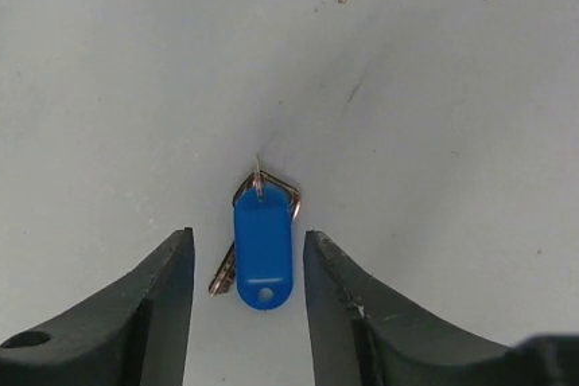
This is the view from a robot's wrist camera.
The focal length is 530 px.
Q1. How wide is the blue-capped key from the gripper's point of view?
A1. Somewhere near 2.1 cm.

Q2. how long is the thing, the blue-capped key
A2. It's 4.7 cm long.

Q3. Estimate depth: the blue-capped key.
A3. Roughly 19.8 cm from the viewpoint.

